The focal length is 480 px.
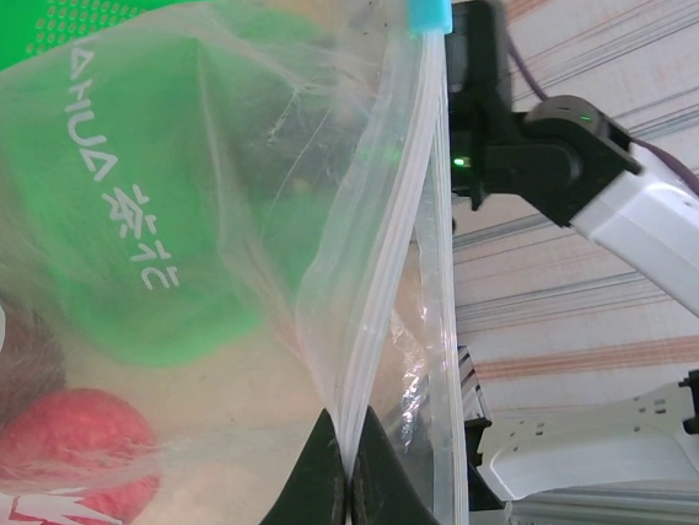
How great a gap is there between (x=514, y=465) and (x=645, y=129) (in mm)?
464

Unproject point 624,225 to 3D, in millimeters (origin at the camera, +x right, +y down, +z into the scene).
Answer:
(175, -23, 307)

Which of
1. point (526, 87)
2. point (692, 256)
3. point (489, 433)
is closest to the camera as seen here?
point (692, 256)

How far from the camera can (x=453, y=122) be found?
31.9cm

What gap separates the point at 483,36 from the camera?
29.4 centimetres

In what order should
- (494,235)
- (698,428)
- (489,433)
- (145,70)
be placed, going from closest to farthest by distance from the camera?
1. (145,70)
2. (698,428)
3. (489,433)
4. (494,235)

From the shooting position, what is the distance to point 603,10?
2.043 feet

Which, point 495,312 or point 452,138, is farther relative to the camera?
point 495,312

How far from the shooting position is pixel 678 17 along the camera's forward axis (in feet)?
1.92

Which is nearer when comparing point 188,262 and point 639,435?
point 188,262

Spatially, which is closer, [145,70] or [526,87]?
[145,70]

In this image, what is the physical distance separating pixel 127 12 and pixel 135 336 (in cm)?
25.1

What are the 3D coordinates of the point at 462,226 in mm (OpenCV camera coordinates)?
(185, -58, 791)

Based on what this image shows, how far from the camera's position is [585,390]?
0.75 metres

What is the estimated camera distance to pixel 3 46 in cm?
28.0

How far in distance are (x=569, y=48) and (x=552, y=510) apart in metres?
0.72

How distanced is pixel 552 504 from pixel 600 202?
0.68 metres

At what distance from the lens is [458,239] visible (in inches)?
31.45

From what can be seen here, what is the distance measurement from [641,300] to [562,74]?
336 mm

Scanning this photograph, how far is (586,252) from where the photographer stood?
701 mm

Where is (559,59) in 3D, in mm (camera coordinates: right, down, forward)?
(290, -280, 662)

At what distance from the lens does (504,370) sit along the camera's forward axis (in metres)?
0.81

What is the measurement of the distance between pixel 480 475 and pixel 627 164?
34.1 cm
